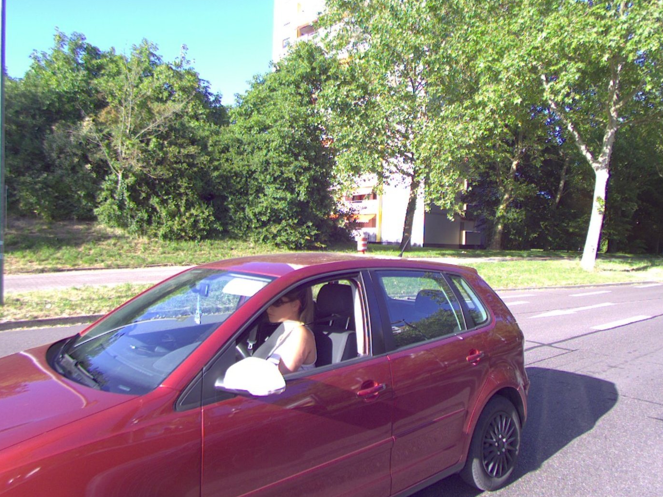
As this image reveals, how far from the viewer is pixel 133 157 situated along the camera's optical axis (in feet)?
58.7

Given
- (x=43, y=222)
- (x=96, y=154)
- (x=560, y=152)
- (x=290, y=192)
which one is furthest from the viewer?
(x=560, y=152)

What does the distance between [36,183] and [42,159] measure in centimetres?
289

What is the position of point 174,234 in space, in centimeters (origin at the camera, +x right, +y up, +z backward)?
(-656, 57, -1968)

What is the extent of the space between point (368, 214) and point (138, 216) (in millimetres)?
32140

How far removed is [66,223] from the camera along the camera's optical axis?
1848cm

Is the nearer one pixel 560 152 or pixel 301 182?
pixel 301 182

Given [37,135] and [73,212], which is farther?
[37,135]

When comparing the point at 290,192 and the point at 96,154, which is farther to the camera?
the point at 290,192

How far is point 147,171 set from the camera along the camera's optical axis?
20.4 m

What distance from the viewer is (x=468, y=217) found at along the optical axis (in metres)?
43.2

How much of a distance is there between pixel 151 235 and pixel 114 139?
4331mm

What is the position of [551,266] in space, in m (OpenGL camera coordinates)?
(9.83, -0.77, -21.58)

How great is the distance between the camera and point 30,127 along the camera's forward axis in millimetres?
19758

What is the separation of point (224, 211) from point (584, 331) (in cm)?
1694

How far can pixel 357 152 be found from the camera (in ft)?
70.5

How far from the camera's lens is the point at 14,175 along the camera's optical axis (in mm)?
18520

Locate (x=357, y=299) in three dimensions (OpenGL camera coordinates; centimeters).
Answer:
(21, -41, -400)

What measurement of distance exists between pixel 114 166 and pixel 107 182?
2.42 ft

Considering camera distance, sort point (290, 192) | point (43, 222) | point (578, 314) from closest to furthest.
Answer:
point (578, 314), point (43, 222), point (290, 192)

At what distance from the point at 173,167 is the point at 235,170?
2.73m

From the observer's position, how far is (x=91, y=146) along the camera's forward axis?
1996 centimetres

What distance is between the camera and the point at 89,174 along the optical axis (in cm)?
1903
